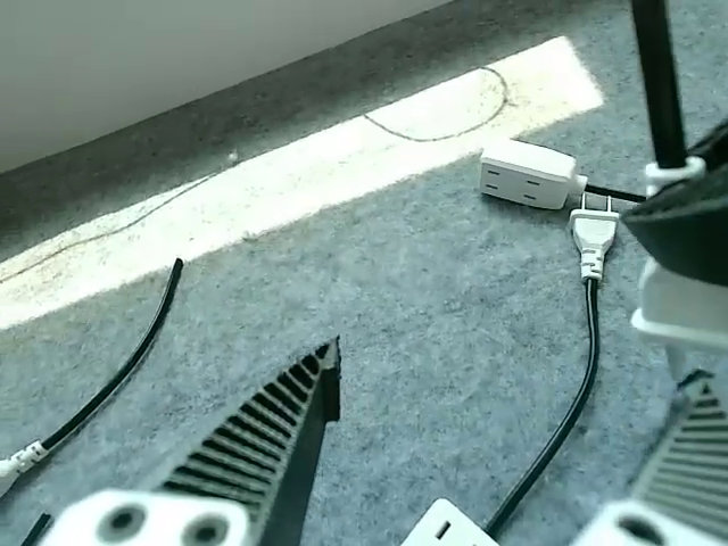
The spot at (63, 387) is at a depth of 280 mm.
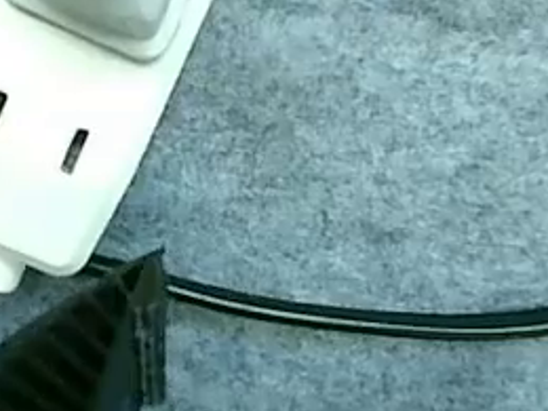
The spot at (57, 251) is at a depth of 128 mm.
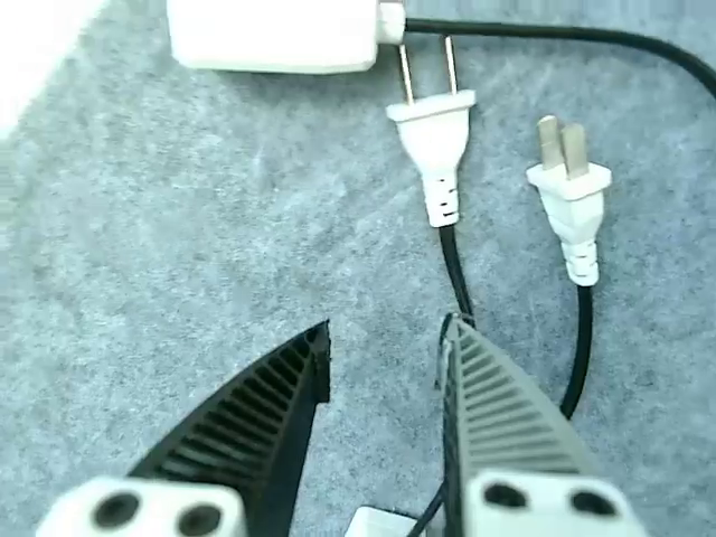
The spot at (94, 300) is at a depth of 176 mm.
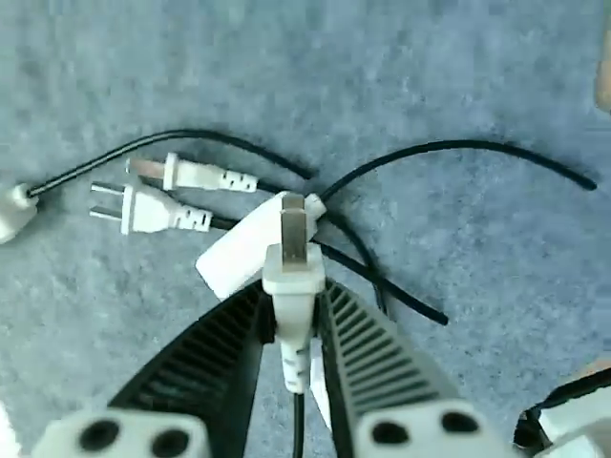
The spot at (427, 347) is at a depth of 229 mm.
